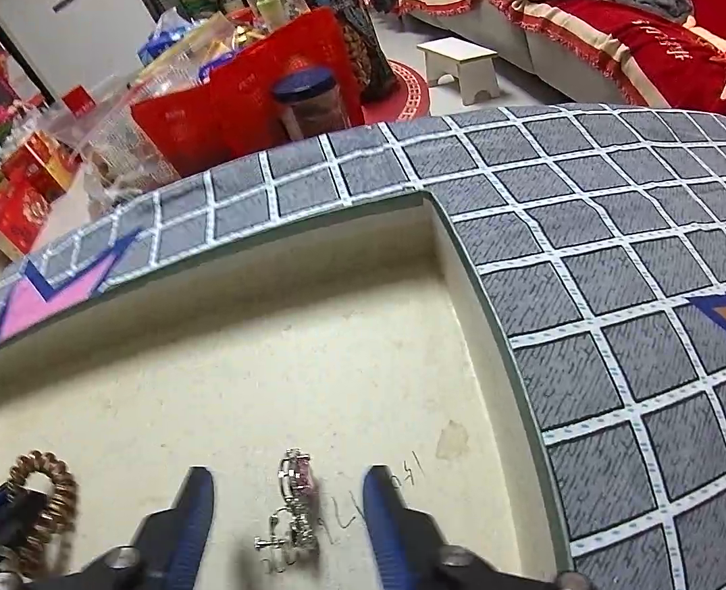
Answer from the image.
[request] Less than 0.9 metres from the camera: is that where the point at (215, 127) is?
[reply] yes
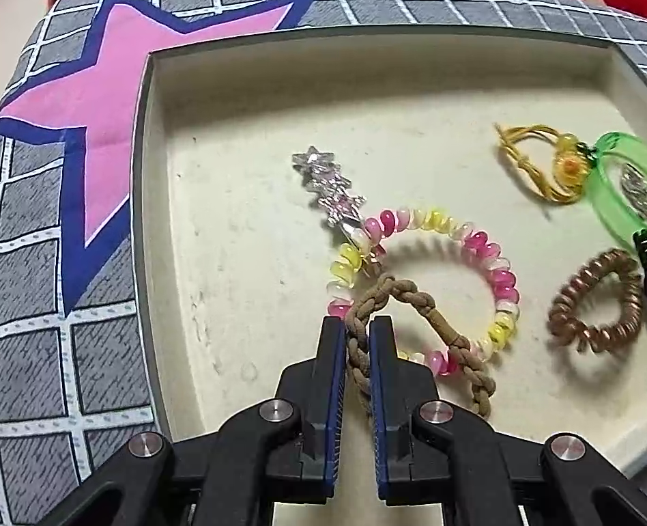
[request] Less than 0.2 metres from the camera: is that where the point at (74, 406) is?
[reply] yes
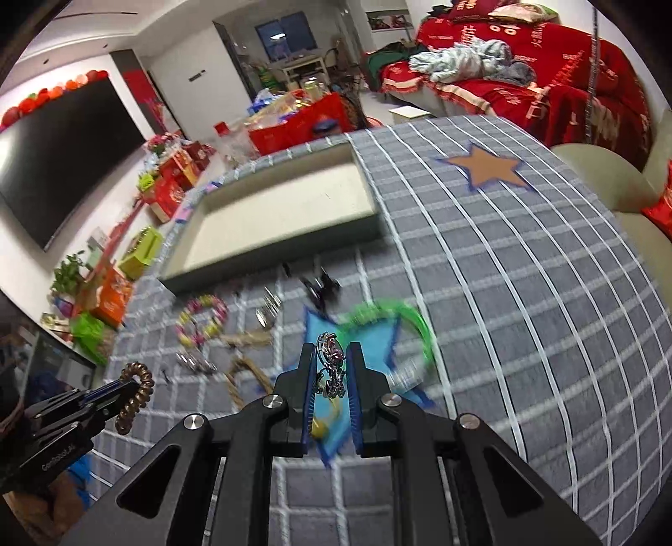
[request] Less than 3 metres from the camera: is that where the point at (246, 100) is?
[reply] no
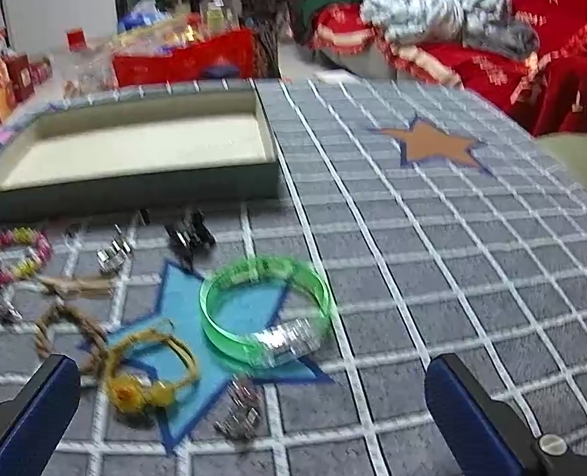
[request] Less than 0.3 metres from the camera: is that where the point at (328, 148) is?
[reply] no
